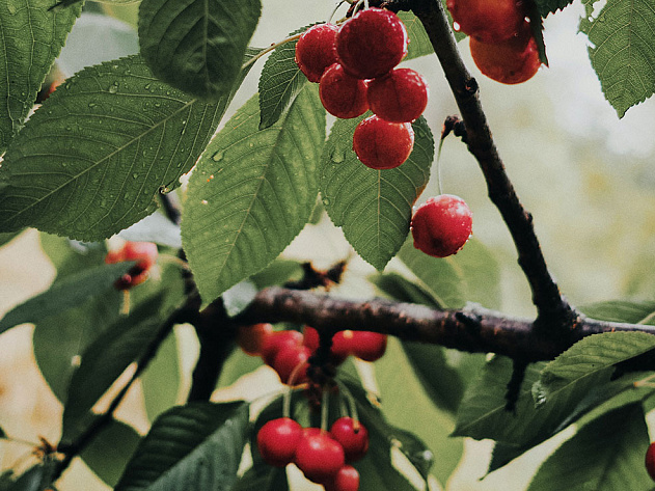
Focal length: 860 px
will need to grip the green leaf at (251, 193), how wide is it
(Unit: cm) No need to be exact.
4 centimetres
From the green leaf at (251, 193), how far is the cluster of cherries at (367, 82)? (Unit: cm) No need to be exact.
8 centimetres
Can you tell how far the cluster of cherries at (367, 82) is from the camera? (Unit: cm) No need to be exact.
26 centimetres
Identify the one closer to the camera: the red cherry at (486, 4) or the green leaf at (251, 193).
The red cherry
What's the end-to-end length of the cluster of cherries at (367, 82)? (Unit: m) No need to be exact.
0.04 metres
